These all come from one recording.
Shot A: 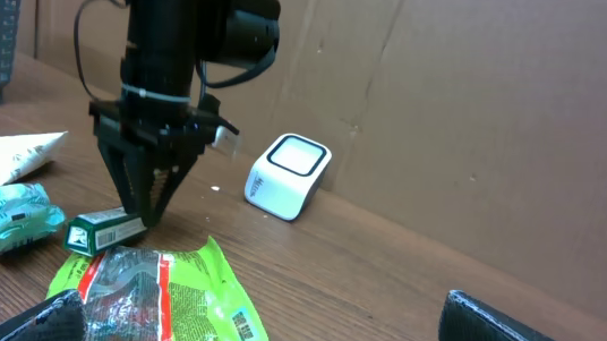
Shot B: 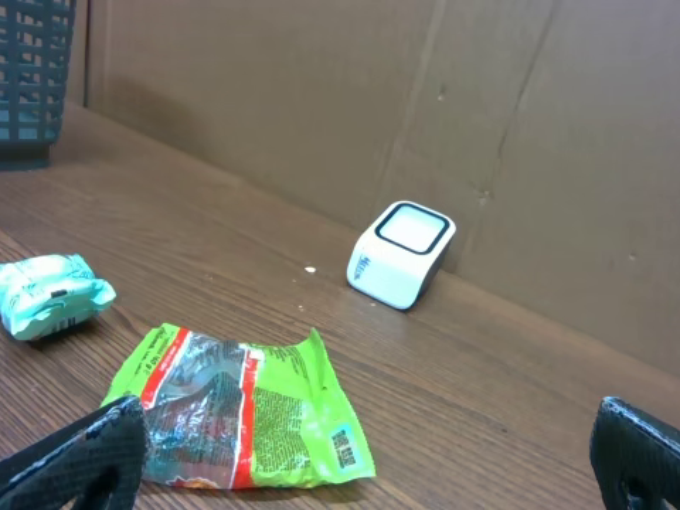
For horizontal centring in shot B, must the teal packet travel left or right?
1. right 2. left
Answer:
1. right
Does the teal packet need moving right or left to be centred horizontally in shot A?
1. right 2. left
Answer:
1. right
